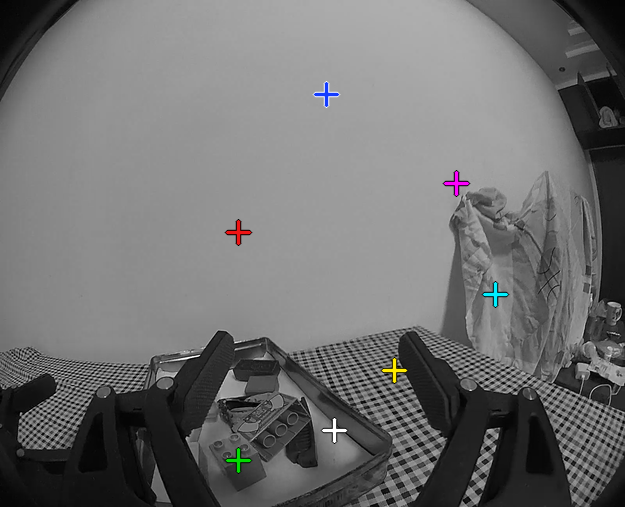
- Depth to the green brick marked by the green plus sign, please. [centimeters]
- Approximately 12.1 cm
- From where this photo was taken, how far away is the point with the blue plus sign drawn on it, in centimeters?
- Approximately 37.0 cm
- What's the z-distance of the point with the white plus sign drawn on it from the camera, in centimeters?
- Approximately 19.2 cm
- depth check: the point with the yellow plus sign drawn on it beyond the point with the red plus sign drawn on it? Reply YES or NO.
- NO
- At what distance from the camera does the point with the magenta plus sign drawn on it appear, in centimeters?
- Approximately 48.0 cm
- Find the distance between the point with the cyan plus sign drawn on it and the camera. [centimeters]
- Approximately 43.3 cm
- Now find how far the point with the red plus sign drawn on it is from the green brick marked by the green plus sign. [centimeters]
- Approximately 32.5 cm
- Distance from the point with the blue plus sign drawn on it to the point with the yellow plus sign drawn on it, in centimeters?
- Approximately 49.4 cm
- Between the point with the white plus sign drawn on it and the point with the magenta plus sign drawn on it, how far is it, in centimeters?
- Approximately 56.0 cm
